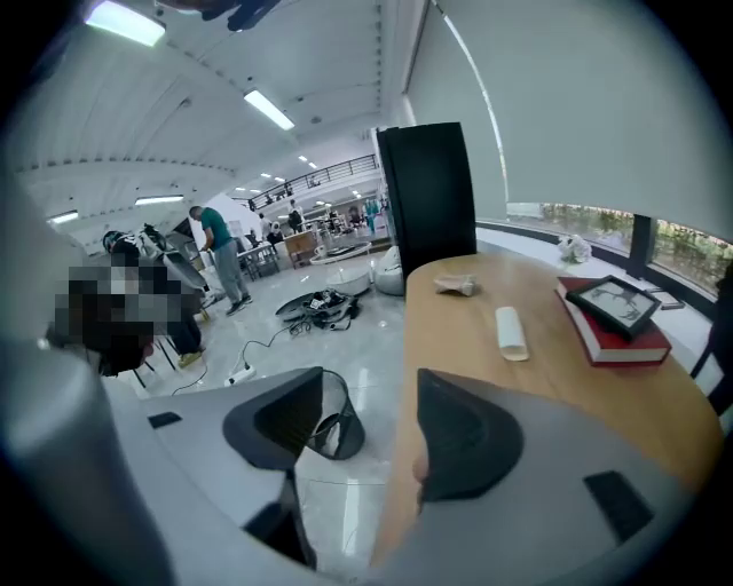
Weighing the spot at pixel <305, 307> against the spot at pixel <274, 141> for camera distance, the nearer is the spot at pixel <305, 307>.
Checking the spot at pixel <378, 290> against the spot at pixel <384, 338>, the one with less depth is the spot at pixel <384, 338>.
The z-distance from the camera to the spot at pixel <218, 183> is 3.17 metres.
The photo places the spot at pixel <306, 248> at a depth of 3.79 metres.
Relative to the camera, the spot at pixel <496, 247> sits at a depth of 0.90 metres.
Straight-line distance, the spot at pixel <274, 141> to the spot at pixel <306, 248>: 2.48 metres.
